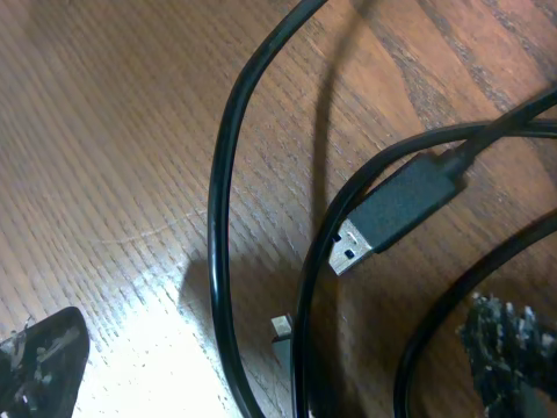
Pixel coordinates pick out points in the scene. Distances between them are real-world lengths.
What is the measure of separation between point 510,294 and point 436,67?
0.218 feet

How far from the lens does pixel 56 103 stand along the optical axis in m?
0.137

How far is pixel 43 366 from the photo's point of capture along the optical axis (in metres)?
0.077

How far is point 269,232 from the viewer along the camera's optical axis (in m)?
0.118

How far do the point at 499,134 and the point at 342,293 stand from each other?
62mm

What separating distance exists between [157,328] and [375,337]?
70 mm

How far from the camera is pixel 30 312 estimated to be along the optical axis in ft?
0.441

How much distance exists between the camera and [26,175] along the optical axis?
0.139 m

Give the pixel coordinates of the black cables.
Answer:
(217,199)

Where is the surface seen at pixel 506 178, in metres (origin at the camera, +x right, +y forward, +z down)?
(0.063, 0.105, -0.008)

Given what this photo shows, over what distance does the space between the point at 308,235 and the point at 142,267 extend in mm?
58

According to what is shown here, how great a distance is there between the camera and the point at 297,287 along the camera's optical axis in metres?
0.114

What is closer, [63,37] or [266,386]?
[266,386]

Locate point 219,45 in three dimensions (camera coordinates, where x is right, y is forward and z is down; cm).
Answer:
(-2.0, 12.5, -5.5)

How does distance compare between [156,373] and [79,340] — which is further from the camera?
[156,373]

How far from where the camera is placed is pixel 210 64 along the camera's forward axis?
125mm

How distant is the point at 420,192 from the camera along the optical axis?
0.339 feet

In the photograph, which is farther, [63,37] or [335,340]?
[63,37]
